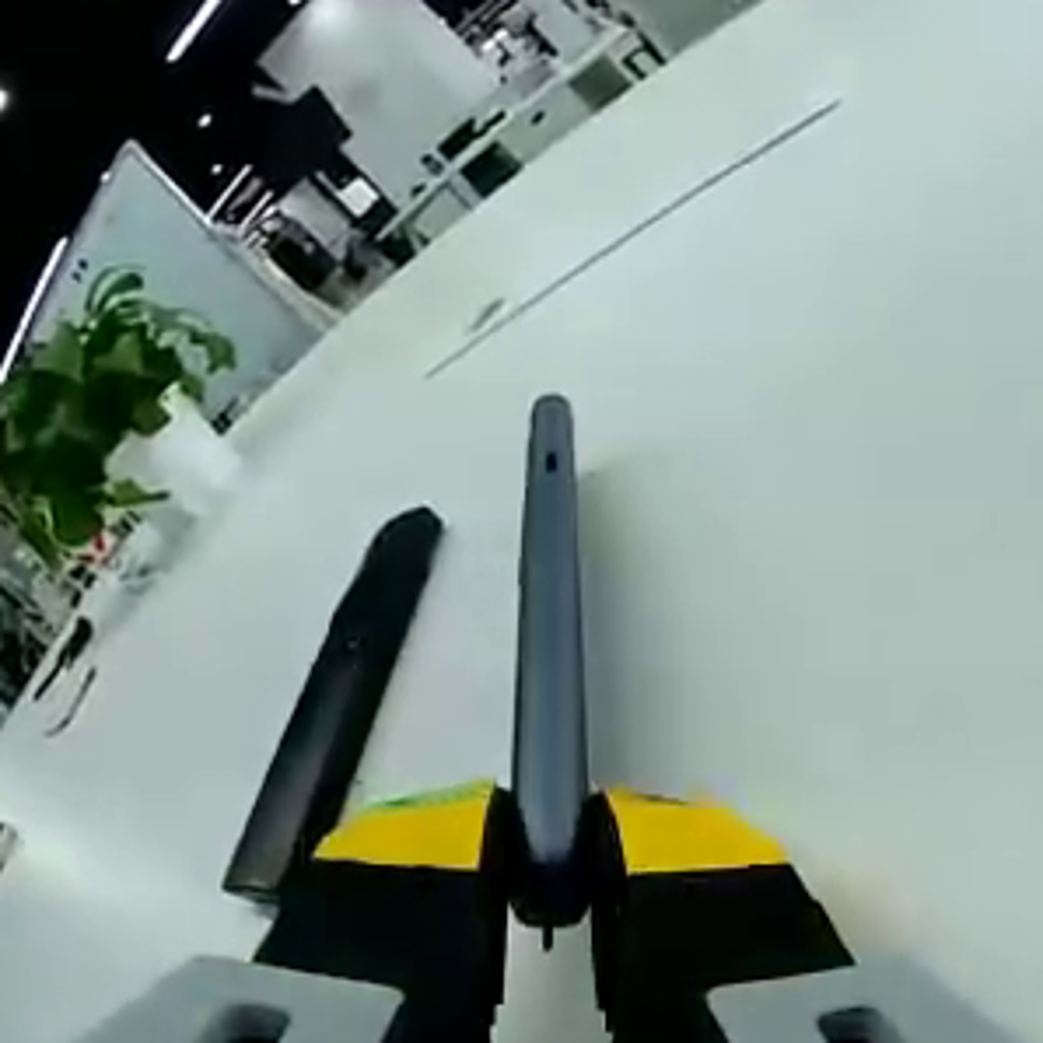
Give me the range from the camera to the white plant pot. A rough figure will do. It's about 76 cm away.
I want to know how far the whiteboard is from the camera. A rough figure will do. 142 cm or so.
